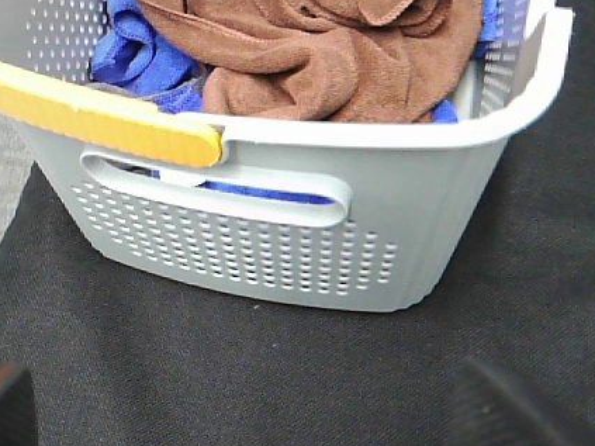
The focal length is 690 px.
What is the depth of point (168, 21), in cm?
42.9
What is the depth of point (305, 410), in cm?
39.3
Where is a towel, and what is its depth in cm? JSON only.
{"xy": [315, 21], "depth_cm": 41.3}
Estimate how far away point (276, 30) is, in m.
0.412
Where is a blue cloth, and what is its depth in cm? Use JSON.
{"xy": [134, 41], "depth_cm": 46.5}
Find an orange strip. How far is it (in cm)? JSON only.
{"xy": [78, 113], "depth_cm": 27.0}
